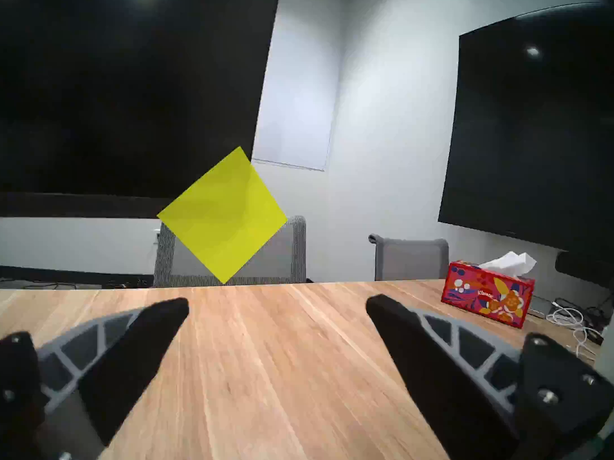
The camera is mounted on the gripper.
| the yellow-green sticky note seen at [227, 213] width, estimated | 7.6 centimeters. |
